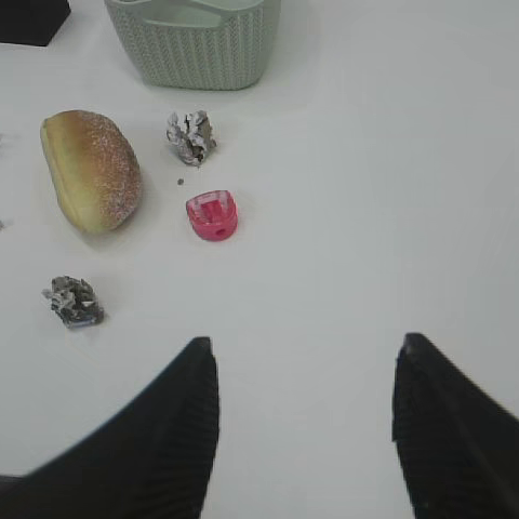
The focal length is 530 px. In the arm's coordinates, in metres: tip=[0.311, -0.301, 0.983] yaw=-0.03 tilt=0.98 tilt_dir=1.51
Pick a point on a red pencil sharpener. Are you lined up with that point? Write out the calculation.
Red pencil sharpener: pixel (212, 211)
Spot straight below the gripper: (282, 485)
Gap right in the image ≈ -0.056 m
Gap up in the image ≈ 0.192 m
Image right, in the arm's axes = (cos(yaw), sin(yaw)) = (cos(-0.03), sin(-0.03)) = (1.000, -0.030)
Image up, in the arm's axes = (-sin(yaw), cos(yaw)) = (0.030, 1.000)
Move = gap right * image right + gap up * image up = -0.056 * (1.000, -0.030) + 0.192 * (0.030, 1.000) = (-0.050, 0.194) m
Target = tip + move = (0.311, -0.301) + (-0.050, 0.194) = (0.261, -0.107) m
Distance to move = sqrt((-0.050)^2 + 0.194^2) = 0.200 m
Lined up (within 0.02 m)? 0.200 >= 0.02, so no
